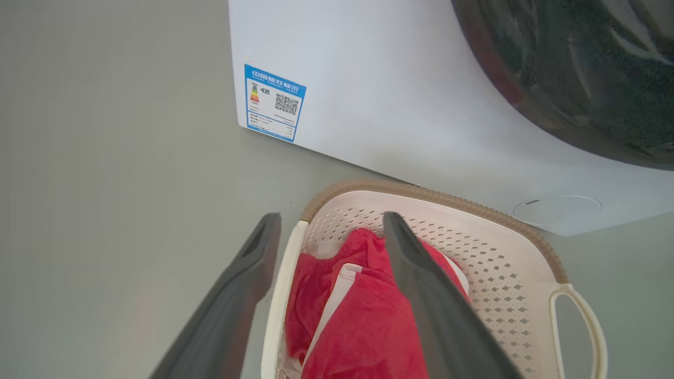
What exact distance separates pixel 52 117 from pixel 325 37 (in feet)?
1.320

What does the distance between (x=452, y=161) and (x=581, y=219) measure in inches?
10.23

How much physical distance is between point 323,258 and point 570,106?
0.275m

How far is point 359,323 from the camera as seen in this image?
0.815 ft

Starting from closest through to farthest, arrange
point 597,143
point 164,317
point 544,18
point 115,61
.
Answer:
point 544,18 → point 597,143 → point 164,317 → point 115,61

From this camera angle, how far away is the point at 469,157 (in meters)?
0.303

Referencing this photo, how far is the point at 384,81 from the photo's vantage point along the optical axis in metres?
0.235

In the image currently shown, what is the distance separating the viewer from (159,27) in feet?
1.427

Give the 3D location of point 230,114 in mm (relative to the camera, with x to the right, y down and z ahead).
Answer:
(-159, -104, 387)

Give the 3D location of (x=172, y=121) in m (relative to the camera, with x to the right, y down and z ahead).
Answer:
(-0.234, -0.088, 0.364)

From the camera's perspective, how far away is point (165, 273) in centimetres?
28.4

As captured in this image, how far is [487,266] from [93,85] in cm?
60.5

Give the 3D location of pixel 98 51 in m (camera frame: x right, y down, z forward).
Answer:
(-0.384, -0.214, 0.394)

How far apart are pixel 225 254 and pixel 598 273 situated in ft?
2.030

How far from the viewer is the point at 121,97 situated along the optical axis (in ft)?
1.199

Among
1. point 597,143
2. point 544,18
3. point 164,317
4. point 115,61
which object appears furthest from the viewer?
point 115,61

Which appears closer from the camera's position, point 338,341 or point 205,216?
point 338,341

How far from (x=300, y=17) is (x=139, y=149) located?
28.7 cm

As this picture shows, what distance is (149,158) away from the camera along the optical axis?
1.096 feet

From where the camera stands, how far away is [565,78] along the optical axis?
16.7 cm

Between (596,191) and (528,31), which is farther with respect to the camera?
(596,191)

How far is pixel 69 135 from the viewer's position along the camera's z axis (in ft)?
1.071

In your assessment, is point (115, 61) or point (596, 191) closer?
point (596, 191)
